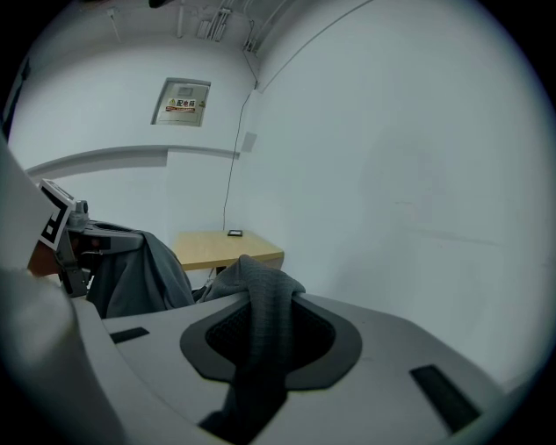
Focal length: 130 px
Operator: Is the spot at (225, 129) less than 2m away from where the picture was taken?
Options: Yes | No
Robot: Yes
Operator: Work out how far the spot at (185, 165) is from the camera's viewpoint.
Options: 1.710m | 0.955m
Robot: 0.955m
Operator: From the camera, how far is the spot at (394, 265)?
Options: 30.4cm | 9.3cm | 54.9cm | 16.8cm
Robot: 30.4cm
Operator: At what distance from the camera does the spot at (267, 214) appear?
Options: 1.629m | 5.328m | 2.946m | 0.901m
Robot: 0.901m
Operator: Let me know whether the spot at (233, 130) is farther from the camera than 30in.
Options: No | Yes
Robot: Yes
